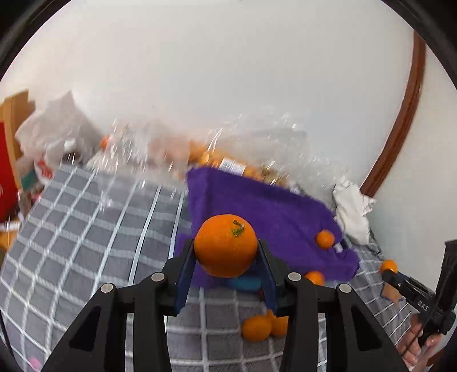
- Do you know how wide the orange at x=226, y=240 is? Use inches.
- 1.6 in
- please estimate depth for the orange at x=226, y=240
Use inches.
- Close to 3.9 in.
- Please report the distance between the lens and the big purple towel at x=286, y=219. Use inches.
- Approximately 14.3 in.
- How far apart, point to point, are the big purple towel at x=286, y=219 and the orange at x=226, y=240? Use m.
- 0.294 m or so.
